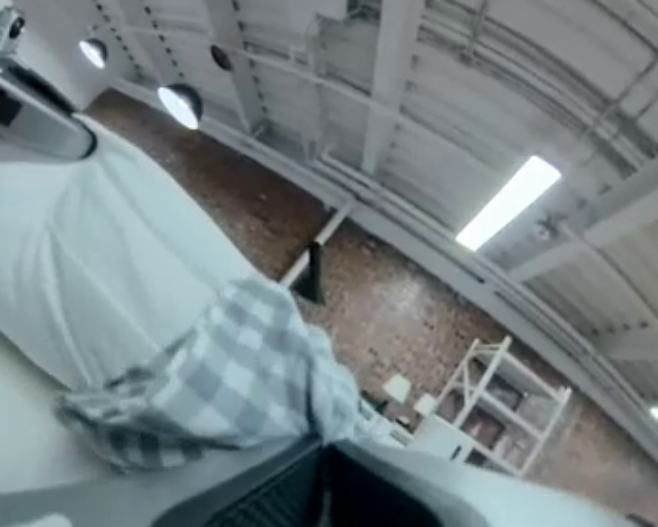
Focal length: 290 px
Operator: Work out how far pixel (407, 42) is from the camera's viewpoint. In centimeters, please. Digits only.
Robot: 171.8
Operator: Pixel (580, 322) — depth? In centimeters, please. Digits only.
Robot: 275.5
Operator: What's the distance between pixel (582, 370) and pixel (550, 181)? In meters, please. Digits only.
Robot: 2.933
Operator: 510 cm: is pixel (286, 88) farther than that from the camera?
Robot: No.
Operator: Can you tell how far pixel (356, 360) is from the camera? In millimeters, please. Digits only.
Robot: 2920
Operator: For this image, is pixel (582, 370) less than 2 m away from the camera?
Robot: No.
